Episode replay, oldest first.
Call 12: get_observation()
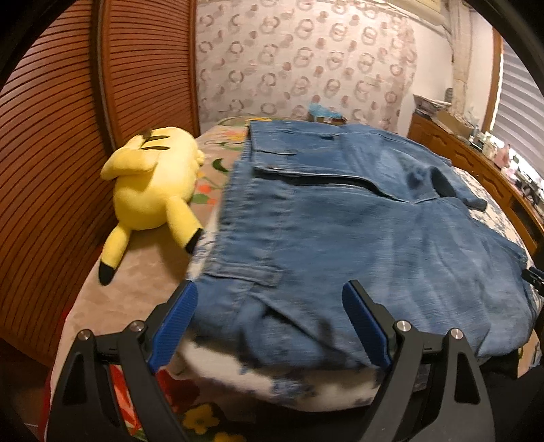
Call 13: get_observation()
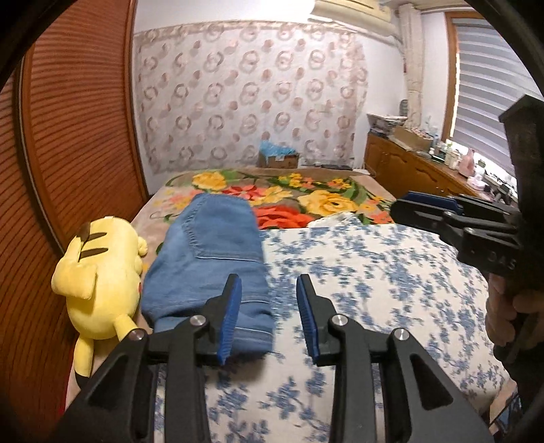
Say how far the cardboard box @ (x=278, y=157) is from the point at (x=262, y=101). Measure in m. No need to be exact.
0.6

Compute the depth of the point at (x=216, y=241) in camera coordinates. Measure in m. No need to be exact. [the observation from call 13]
0.3

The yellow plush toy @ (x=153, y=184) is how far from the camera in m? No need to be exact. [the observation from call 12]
0.4

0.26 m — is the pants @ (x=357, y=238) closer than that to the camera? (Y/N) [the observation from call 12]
Y

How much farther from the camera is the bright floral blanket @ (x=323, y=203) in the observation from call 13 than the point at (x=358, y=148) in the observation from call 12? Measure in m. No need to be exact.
0.8

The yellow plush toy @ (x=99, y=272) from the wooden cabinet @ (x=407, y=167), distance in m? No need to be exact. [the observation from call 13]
2.1

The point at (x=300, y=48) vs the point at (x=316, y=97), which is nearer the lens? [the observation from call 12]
point at (x=300, y=48)

